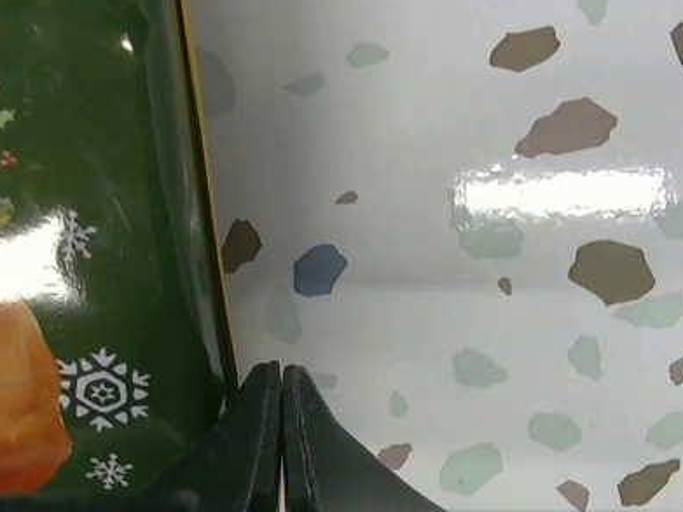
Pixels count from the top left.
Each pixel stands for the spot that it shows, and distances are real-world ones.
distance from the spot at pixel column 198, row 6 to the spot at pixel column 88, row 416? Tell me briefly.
Just about 8.8 cm.

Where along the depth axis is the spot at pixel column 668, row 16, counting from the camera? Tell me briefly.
Roughly 14.7 cm from the viewpoint.

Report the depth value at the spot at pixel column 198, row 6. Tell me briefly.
About 14.7 cm from the camera.

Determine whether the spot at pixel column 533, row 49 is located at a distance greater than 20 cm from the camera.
No

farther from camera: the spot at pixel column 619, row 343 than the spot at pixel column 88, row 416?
Yes

